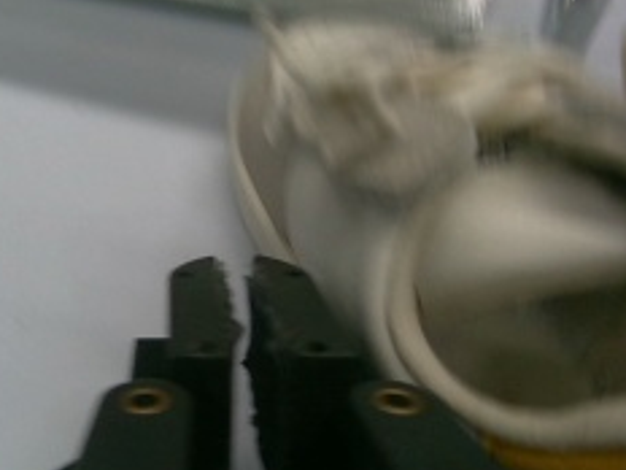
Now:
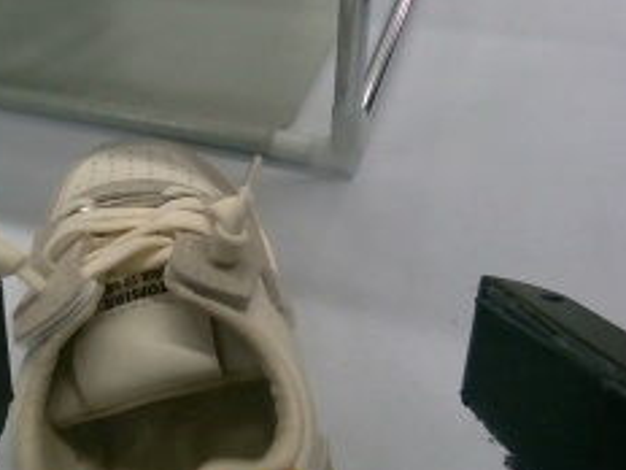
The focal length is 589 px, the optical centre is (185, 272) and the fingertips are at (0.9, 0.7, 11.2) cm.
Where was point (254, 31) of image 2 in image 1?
out of view
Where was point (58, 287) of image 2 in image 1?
[425, 129]
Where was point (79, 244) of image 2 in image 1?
[413, 82]
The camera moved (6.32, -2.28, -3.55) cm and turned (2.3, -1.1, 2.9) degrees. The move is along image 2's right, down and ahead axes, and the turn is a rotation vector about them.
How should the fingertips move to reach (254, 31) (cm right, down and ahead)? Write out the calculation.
In image 1: out of view, so can't triangulate
Depth ≈ 30.7 cm
Right of the camera = (x - centre x) * depth / focal length = (254 - 185) * 30.7 / 589 = 3.6 cm
Down from the camera = (y - centre y) * depth / focal length = (31 - 272) * 30.7 / 589 = -12.6 cm
From the fingertips = (right, down, depth) - fingertips = (3.6, -12.6, 30.7) - (0.9, 0.7, 11.2) = (2.7, -13.3, 19.5) cm
Would the fingertips close on that exact spot? no
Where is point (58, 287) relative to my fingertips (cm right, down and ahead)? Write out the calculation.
In image 1: (425, 129)
Lens distortion: small
With the camera's turn undone = (425, 129) rotated by (-2.3, 1.1, -2.9) degrees = (429, 141)
Shift in x = 429 - 58 = 371 px
Pixels from centre = 429 - 185 = 244 px
Depth = (focal length * move right - pixels from centre * move ahead) / shift = (589 * 6.32 - 244 * (-3.55)) / 371 = (3722.48 - (-866.2)) / 371 = 4588.68 / 371 = 12.4 cm
Right of the camera = (x - centre x) * depth / focal length = (58 - 185) * 12.4 / 589 = -2.7 cm
Down from the camera = (y - centre y) * depth / focal length = (287 - 272) * 12.4 / 589 = 0.3 cm
From the fingertips = (right, down, depth) - fingertips = (-2.7, 0.3, 12.4) - (0.9, 0.7, 11.2) = (-3.6, -0.4, 1.2) cm
Would the fingertips close on that exact spot? maybe
